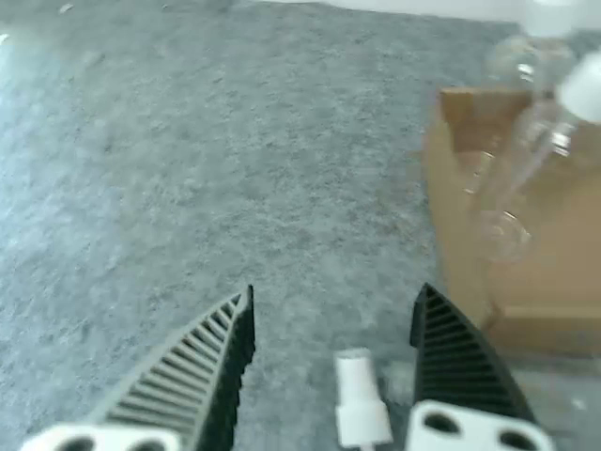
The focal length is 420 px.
### Range to the point at 445,263, in cm? Tell me briefly.
Seen from the camera, the point at 445,263 lies at a depth of 23.0 cm.

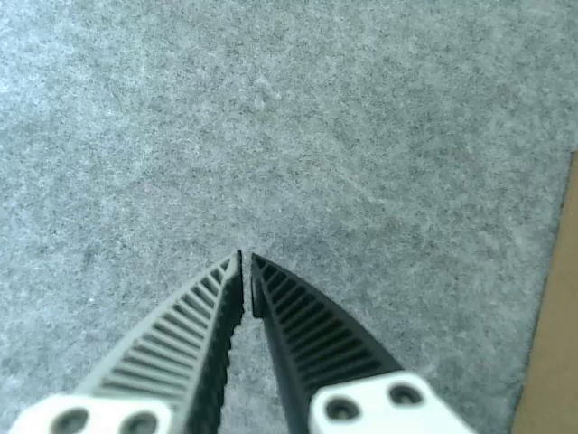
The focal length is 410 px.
### Range to the point at 187,252, in cm? Tell me briefly.
Seen from the camera, the point at 187,252 lies at a depth of 17.9 cm.

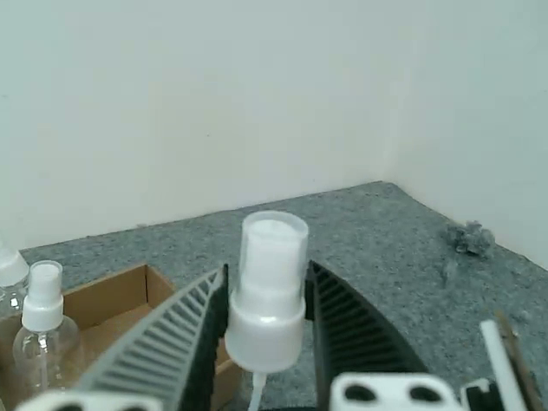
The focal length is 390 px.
### Range to the point at 184,328, in cm? Tell me briefly.
Seen from the camera, the point at 184,328 lies at a depth of 9.6 cm.

